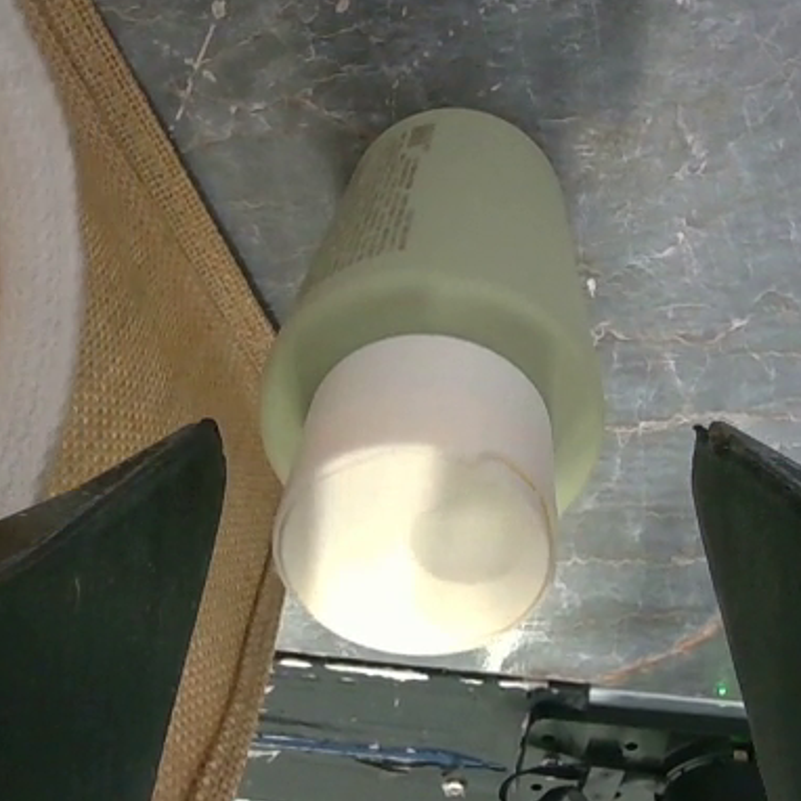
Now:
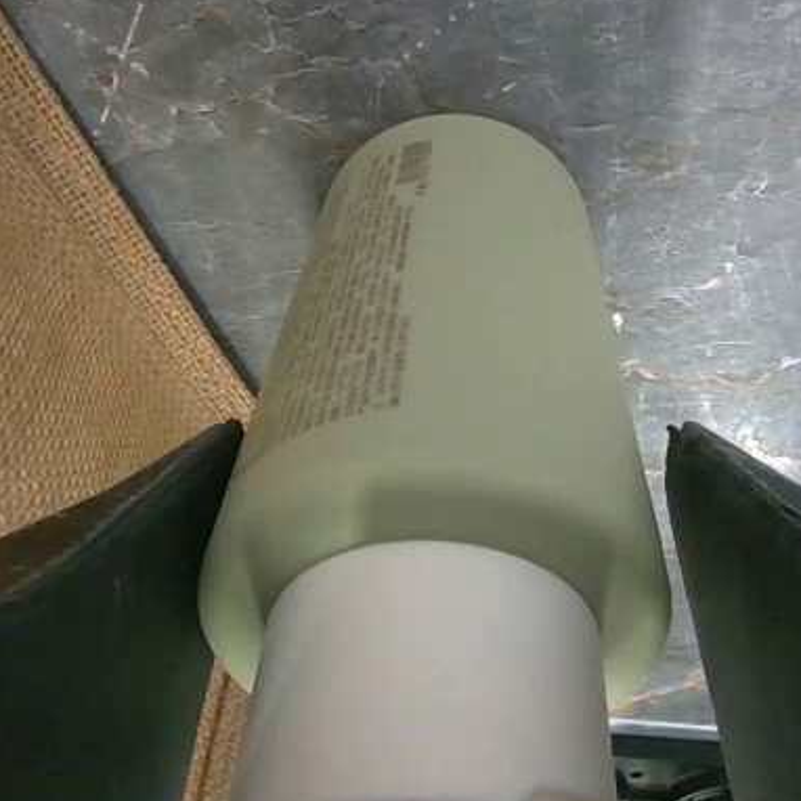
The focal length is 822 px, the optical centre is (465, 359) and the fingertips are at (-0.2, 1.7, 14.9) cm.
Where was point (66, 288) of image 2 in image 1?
[145, 244]
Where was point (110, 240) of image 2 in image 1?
[178, 213]
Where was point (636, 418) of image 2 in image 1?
[611, 377]
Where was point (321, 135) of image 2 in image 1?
[348, 127]
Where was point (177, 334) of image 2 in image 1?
[227, 295]
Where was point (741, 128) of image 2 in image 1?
[681, 118]
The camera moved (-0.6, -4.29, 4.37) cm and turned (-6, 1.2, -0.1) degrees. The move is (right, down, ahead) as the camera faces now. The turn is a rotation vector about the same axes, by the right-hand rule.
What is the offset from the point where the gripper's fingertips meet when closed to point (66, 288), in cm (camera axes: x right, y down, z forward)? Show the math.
Match in image 1: (145, 244)
Lens distortion: small
With the camera's turn undone = (145, 244) rotated by (6, -1.2, 0.1) degrees = (118, 153)
Shift in y = 153 − 288 = -135 px
Pixels from centre = 153 − 359 = -206 px
Depth = (focal length × move down − pixels from centre × move ahead) ÷ shift = (822 × (-4.29) − (-206) × 4.37) ÷ (-135) = (-3526.38 − (-900.22)) ÷ (-135) = -2626.16 ÷ (-135) = 19.5 cm
Right of the camera = (x − centre x) × depth ÷ focal length = (66 − 465) × 19.5 ÷ 822 = -9.5 cm
Down from the camera = (y − centre y) × depth ÷ focal length = (288 − 359) × 19.5 ÷ 822 = -1.7 cm
Offset = (right, down, depth) − fingertips = (-9.5, -1.7, 19.5) − (-0.2, 1.7, 14.9) = (-9.3, -3.4, 4.6) cm
Would closing now pinch that exact spot? no
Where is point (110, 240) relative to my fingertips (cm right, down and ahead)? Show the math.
Match in image 1: (178, 213)
Lens distortion: small
With the camera's turn undone = (178, 213) rotated by (6, -1.2, 0.1) degrees = (151, 120)
Shift in y = 120 − 240 = -120 px
Pixels from centre = 120 − 359 = -239 px
Depth = (focal length × move down − pixels from centre × move ahead) ÷ shift = (822 × (-4.29) − (-239) × 4.37) ÷ (-120) = (-3526.38 − (-1044.43)) ÷ (-120) = -2481.95 ÷ (-120) = 20.7 cm
Right of the camera = (x − centre x) × depth ÷ focal length = (110 − 465) × 20.7 ÷ 822 = -8.9 cm
Down from the camera = (y − centre y) × depth ÷ focal length = (240 − 359) × 20.7 ÷ 822 = -3.0 cm
Offset = (right, down, depth) − fingertips = (-8.9, -3.0, 20.7) − (-0.2, 1.7, 14.9) = (-8.7, -4.7, 5.8) cm
Would closing now pinch that exact spot? no
